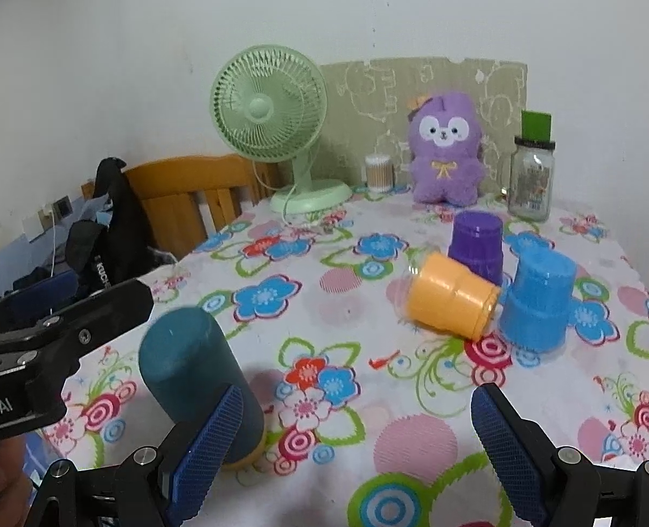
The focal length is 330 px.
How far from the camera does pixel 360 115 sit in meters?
0.66

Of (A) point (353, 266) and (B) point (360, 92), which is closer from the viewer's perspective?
(A) point (353, 266)

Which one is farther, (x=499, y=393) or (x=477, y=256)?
(x=477, y=256)

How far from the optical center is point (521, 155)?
17.98 inches

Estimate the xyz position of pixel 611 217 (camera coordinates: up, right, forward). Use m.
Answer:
(0.122, 0.608, 0.513)

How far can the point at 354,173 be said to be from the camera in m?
0.73

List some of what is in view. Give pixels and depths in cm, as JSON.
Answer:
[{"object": "purple cup", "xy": [477, 242], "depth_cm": 30.5}, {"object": "blue cup", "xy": [539, 301], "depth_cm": 22.4}]

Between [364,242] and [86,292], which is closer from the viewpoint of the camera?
[364,242]

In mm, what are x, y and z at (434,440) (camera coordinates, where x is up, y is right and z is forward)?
(-123, 76, 199)

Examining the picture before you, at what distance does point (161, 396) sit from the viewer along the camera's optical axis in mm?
161

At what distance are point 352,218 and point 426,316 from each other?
319 millimetres

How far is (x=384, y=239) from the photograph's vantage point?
484 millimetres

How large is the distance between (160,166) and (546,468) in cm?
106.6

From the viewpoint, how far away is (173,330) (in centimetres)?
17.9

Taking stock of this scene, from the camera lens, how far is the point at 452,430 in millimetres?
202

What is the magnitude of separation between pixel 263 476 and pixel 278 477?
0.037 ft

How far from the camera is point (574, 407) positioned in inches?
7.38

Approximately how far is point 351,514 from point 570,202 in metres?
0.69
